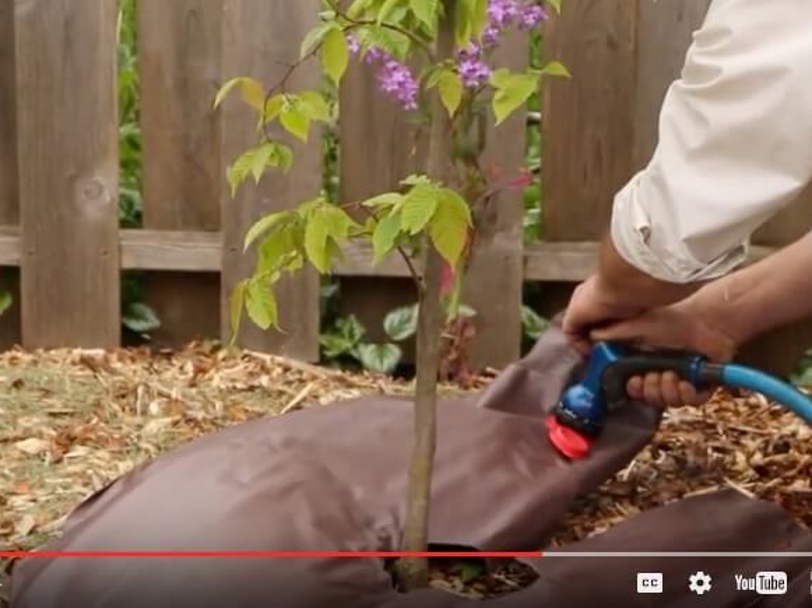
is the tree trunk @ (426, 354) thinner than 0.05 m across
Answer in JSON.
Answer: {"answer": true}
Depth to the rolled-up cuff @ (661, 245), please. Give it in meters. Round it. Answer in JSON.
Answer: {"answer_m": 2.9}
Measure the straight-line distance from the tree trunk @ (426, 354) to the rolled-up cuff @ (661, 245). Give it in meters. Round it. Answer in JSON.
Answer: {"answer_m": 0.4}
